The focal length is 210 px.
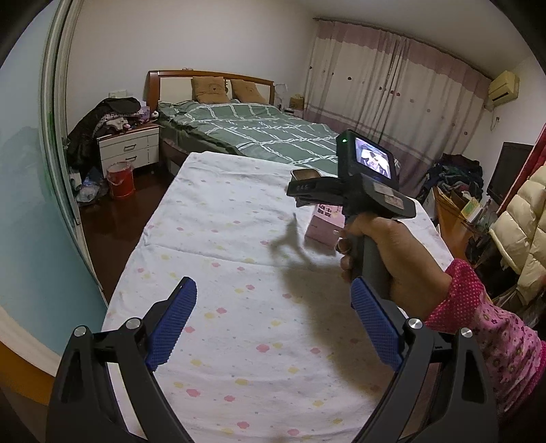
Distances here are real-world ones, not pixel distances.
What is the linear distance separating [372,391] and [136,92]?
2.458 metres

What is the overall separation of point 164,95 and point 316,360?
2.385 m

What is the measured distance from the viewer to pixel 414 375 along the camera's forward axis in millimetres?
41

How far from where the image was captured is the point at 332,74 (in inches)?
104.05

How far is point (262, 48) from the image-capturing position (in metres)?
2.187

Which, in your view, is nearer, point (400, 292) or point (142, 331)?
point (142, 331)

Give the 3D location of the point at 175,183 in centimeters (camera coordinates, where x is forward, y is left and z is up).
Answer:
(36.6, 18.0, 7.8)

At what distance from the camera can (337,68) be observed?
2550 mm

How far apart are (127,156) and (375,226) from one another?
6.328 ft

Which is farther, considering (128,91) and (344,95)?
(344,95)

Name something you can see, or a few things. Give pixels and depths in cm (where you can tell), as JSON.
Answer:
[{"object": "cloth", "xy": [222, 239], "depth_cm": 27.5}, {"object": "red bucket", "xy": [119, 179], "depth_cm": 131.1}, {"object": "carton", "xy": [324, 225], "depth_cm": 29.7}, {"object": "wooden desk", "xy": [451, 208]}]

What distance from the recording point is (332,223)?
29.2cm

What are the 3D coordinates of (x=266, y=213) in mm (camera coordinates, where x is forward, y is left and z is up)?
(342, 8, 18)

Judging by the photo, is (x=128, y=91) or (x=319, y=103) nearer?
(x=128, y=91)

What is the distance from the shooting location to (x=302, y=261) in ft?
0.898

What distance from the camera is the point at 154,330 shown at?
0.215ft

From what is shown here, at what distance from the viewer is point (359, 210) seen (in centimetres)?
21.0

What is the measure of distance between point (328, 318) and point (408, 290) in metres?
0.094
